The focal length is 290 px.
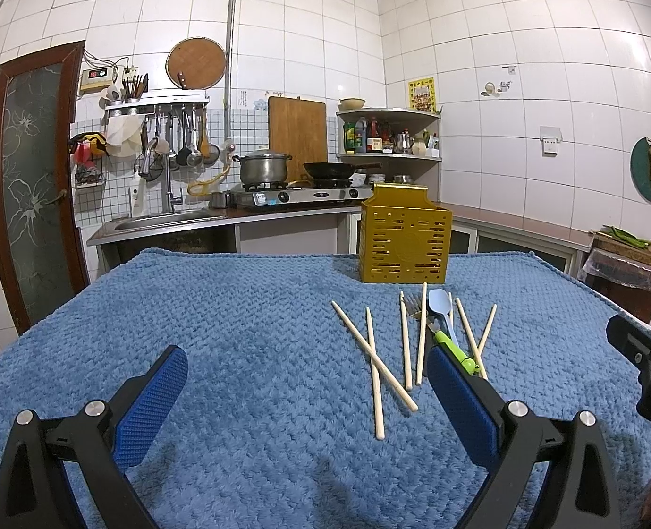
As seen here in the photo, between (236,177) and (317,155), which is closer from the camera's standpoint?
(236,177)

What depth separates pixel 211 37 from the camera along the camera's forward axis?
127.8 centimetres

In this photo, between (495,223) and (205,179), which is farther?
(205,179)

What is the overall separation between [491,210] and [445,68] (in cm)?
107.6

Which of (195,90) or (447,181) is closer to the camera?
(195,90)

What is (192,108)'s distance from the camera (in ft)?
4.304

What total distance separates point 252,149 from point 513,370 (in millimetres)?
1749

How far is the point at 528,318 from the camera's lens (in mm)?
354

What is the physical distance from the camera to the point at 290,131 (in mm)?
1743

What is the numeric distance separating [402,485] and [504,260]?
65.6 centimetres

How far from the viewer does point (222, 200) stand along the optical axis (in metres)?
1.514

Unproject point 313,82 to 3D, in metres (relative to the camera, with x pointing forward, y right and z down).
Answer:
(1.760, -0.062, -1.268)

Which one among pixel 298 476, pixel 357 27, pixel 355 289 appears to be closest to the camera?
pixel 298 476

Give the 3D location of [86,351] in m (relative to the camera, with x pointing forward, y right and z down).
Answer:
(0.245, -0.278, 0.102)

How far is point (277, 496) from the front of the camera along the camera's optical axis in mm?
138

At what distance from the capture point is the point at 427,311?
377mm

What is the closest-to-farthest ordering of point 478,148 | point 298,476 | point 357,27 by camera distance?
point 298,476
point 478,148
point 357,27

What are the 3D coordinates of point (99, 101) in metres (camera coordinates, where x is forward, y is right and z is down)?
(1.036, -1.204, -0.899)

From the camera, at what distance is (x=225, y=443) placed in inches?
6.90

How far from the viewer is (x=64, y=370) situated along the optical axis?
0.205 m

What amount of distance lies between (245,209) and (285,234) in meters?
0.230

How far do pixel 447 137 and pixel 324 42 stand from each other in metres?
1.138

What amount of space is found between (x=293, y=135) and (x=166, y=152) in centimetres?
84.7
